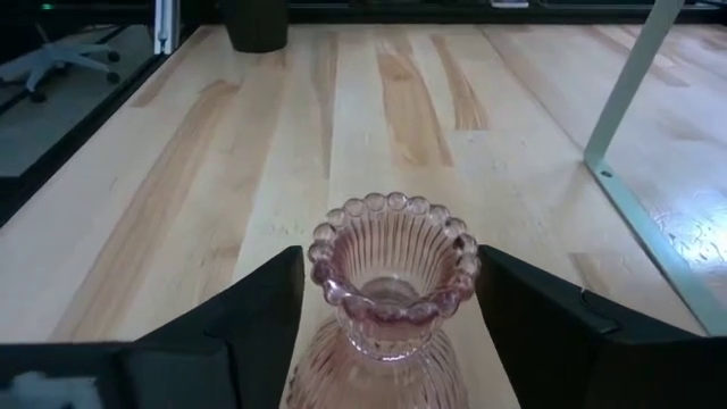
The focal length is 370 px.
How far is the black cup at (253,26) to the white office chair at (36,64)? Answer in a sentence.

The direct distance between the black cup at (253,26) and the white office chair at (36,64) works out to 2.820m.

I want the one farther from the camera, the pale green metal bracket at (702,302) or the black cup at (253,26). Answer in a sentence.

Comparing the black cup at (253,26) and the pale green metal bracket at (702,302), the more distant object is the black cup.

